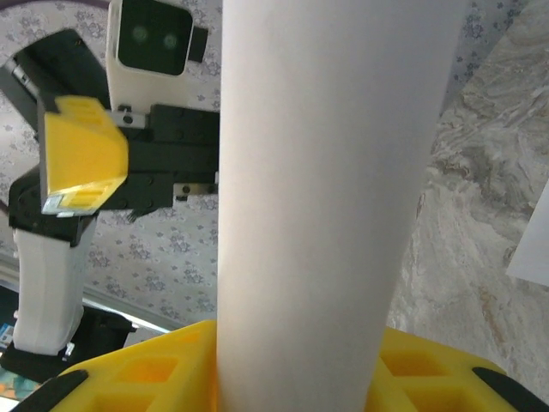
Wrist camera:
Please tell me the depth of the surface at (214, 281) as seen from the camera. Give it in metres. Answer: about 0.77 m
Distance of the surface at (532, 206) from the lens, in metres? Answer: about 0.41 m
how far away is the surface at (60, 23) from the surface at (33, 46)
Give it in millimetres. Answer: about 422 mm
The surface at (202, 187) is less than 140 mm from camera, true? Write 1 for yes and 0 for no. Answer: 0
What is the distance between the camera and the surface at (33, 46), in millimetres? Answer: about 228 mm
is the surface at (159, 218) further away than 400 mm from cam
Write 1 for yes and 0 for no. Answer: 1
